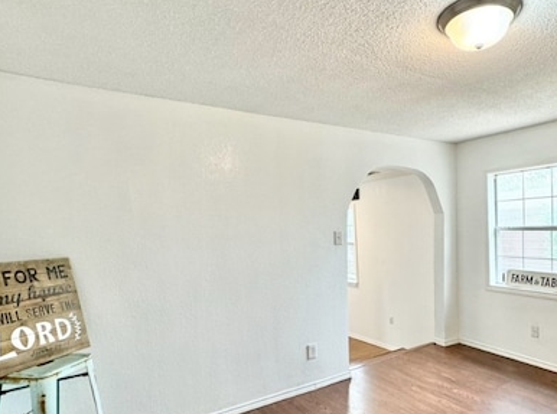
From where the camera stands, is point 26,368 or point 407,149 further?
point 407,149

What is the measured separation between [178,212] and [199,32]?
4.18 feet

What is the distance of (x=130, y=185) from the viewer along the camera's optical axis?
8.73 feet

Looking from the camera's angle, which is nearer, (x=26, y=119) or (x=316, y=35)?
(x=316, y=35)

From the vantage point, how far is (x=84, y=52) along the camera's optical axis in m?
2.14

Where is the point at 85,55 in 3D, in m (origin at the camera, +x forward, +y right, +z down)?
(2.17, -0.93, -0.75)

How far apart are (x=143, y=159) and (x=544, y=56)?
2.47 meters

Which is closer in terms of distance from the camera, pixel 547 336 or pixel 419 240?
pixel 547 336

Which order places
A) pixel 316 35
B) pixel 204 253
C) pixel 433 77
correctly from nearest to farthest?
1. pixel 316 35
2. pixel 433 77
3. pixel 204 253

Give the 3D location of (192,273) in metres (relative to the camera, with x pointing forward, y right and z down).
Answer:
(2.81, -0.58, 0.48)

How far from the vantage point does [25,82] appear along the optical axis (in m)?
2.46

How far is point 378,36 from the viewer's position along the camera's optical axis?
1.81 m

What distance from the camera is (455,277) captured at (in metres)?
4.01

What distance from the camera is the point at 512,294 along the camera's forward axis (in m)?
3.43

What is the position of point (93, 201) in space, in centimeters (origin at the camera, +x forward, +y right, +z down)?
(256, -109, -2)

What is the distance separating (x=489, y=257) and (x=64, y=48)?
381cm

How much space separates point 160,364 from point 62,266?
0.88 metres

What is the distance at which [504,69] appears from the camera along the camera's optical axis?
2.10 metres

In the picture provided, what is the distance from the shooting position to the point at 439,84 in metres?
2.37

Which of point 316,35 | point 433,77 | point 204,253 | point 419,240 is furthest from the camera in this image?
point 419,240

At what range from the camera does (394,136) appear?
371cm

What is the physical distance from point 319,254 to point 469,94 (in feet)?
5.59

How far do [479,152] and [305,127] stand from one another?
1.99 meters
